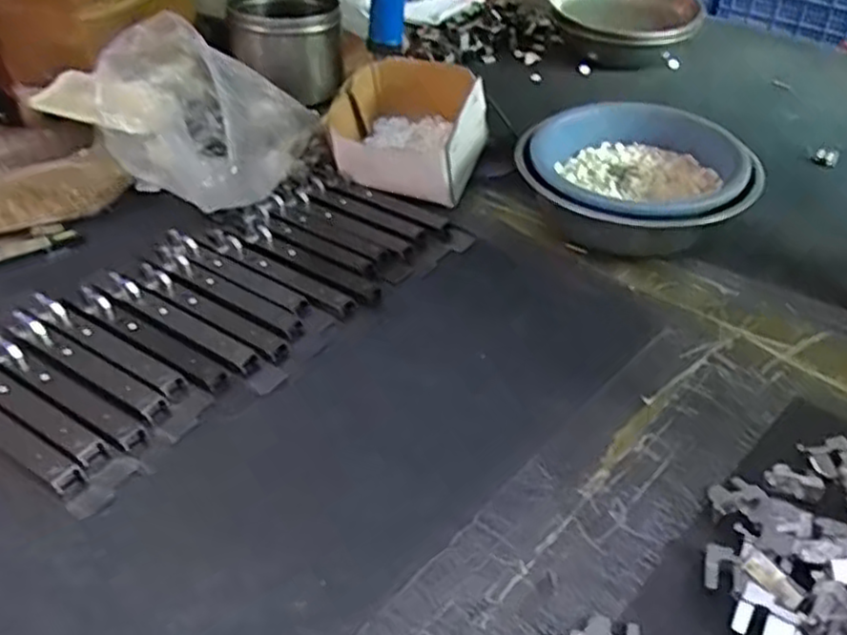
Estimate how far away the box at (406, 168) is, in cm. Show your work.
Edges: (326, 126), (488, 127)
True size: about 17.1 cm
Apparent size = sqrt((488 - 326)^2 + (127 - 126)^2) = 162 px
Focal length: about 730 px
Depth = focal length * true size / apparent size = 730 * 17.1 / 162 = 77.1 cm
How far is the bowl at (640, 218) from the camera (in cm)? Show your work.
Edges: (517, 170), (765, 171)
True size: about 24.0 cm
Apparent size = sqrt((765 - 517)^2 + (171 - 170)^2) = 248 px
Depth = focal length * true size / apparent size = 730 * 24.0 / 248 = 70.6 cm
